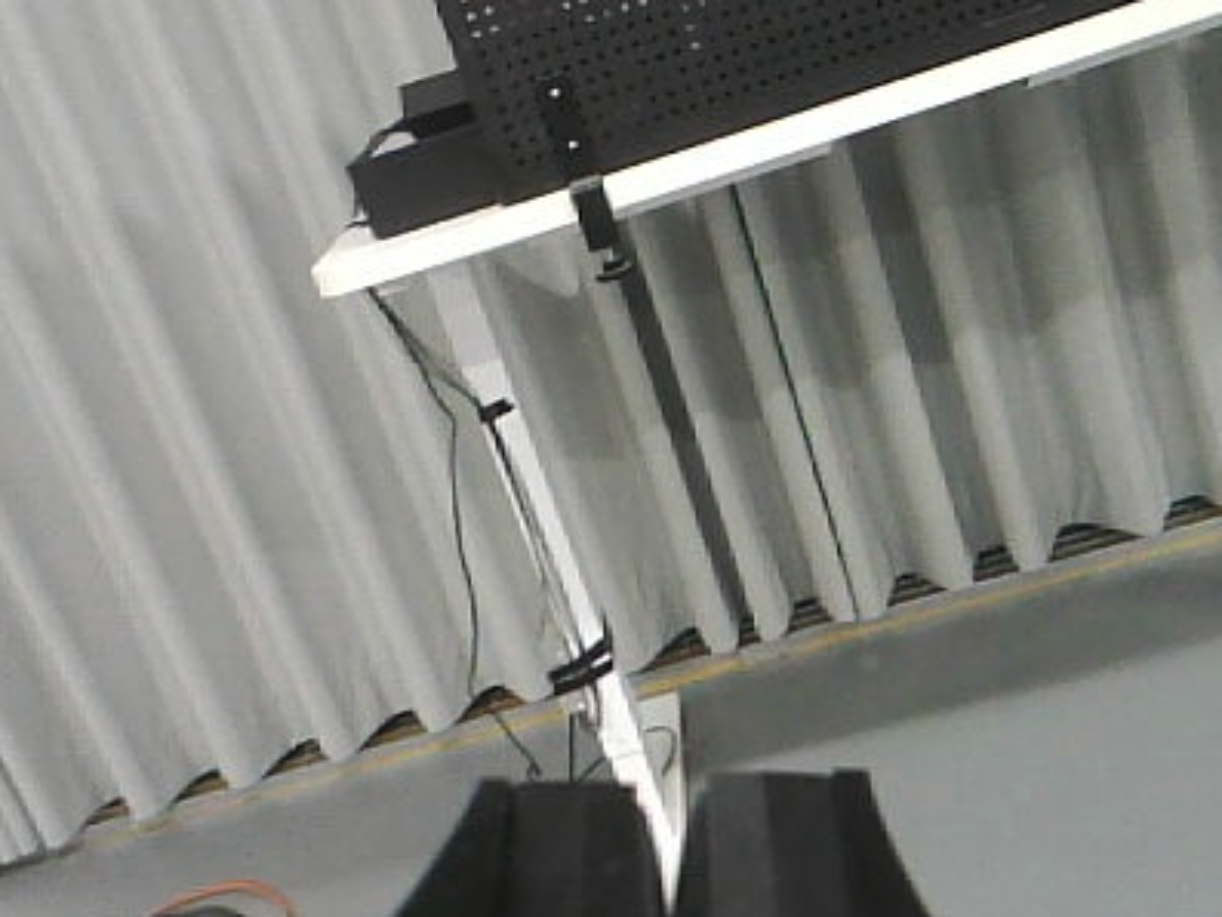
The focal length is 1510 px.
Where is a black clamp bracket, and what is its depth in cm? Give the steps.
Location: (570, 143)
Edge pixels: (549, 81), (618, 278)
Apparent size = √((618 - 549)² + (278 - 81)²) = 209 px
True size ≈ 17.6 cm
Depth = focal length × true size / apparent size = 1510 × 17.6 / 209 = 127.2 cm
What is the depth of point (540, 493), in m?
1.65
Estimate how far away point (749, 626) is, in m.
2.20
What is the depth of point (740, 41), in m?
1.27
